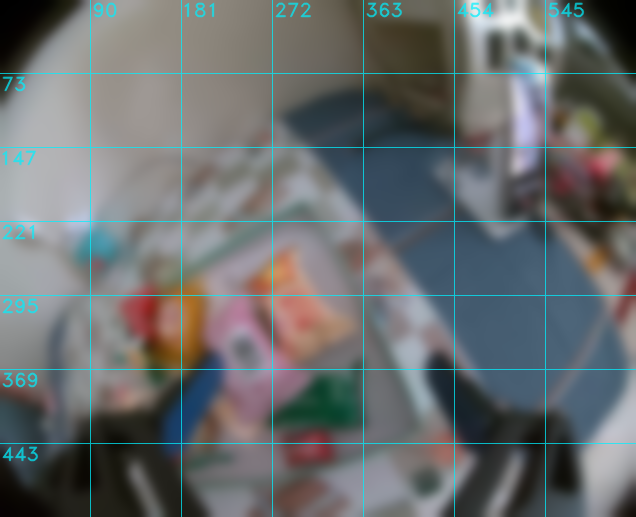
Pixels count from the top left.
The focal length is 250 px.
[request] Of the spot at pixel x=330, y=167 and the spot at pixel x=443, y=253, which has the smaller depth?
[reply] spot at pixel x=443, y=253
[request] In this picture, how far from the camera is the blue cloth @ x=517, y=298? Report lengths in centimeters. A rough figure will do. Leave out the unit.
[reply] 17
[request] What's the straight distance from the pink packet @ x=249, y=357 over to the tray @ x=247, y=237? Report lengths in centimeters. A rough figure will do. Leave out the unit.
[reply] 15
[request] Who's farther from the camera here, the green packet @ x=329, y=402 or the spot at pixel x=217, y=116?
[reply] spot at pixel x=217, y=116
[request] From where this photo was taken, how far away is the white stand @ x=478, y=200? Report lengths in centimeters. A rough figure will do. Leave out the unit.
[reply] 22
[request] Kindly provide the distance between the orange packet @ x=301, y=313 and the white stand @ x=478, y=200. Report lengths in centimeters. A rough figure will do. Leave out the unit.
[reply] 22
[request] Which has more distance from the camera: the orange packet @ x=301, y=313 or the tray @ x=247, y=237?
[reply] tray
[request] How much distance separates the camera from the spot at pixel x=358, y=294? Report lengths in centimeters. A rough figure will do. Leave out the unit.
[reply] 20
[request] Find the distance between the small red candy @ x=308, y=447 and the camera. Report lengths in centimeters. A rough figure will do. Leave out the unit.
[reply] 16
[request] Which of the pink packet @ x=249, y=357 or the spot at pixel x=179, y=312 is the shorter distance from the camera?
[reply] pink packet @ x=249, y=357
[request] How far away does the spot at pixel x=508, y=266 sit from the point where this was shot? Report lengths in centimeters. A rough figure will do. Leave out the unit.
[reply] 18
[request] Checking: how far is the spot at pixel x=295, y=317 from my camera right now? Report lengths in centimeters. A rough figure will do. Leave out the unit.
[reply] 18
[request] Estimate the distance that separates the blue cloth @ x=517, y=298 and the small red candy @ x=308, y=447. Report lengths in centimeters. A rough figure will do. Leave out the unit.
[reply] 22
